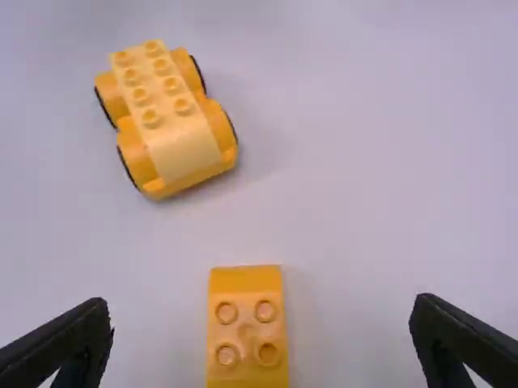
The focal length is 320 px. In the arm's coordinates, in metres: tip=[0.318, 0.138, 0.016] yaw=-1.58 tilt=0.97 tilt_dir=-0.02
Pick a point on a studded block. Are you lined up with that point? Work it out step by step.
Studded block: pixel (247, 327)
Where the gripper would land if it went straight down: (261, 328)
Offset right in the image ≈ -0.006 m
Offset up in the image ≈ 0.000 m
Image right, in the arm's axes = (cos(yaw), sin(yaw)) = (cos(-1.58), sin(-1.58)) = (-0.009, -1.000)
Image up, in the arm's axes = (-sin(yaw), cos(yaw)) = (1.000, -0.009)
Move = offset right · image right + offset up · image up = -0.006 · (-0.009, -1.000) + 0.000 · (1.000, -0.009) = (0.000, 0.006) m
Target = tip + move = (0.318, 0.138) + (0.000, 0.006) = (0.318, 0.144) m
Length of the move = √(0.000² + 0.006²) = 0.006 m
Lined up (within 0.02 m)? 0.006 < 0.02, so yes
